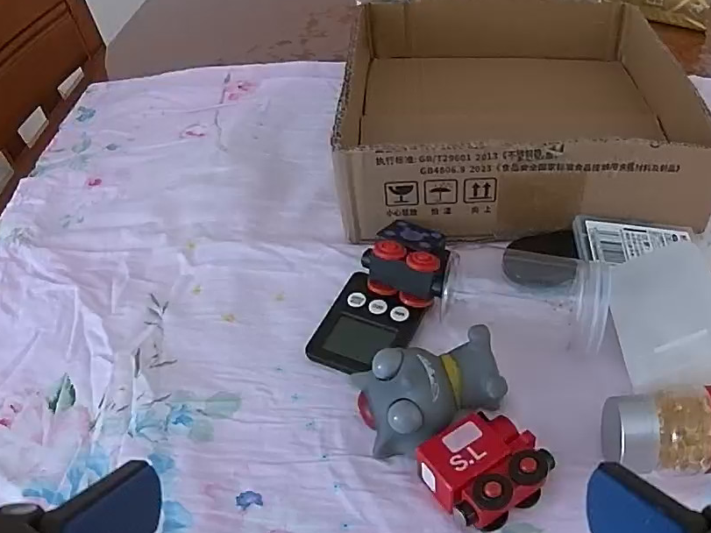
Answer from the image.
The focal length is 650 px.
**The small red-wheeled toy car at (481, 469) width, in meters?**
~0.055 meters

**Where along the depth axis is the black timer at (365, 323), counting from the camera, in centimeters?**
~37.6 centimeters

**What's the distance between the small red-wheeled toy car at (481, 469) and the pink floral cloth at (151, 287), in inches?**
~9.6 inches

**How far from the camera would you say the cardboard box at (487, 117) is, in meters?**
~0.500 meters

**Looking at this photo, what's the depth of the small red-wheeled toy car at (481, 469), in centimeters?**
~29.0 centimeters

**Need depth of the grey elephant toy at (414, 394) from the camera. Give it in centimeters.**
~30.7 centimeters

